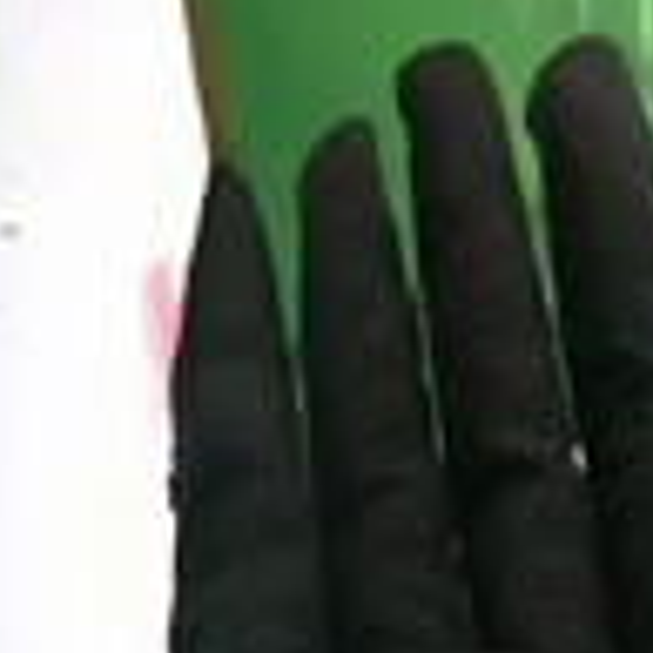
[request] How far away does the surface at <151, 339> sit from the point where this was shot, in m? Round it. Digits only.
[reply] 0.40
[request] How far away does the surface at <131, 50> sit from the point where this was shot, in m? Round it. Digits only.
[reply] 0.40
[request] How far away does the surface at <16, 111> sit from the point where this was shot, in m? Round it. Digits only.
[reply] 0.30
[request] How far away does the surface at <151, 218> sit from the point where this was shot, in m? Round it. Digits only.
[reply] 0.41
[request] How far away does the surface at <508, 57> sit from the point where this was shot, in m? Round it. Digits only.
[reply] 1.47
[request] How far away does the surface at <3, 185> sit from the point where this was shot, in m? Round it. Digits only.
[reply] 0.29
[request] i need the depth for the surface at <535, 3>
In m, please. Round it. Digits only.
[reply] 1.45
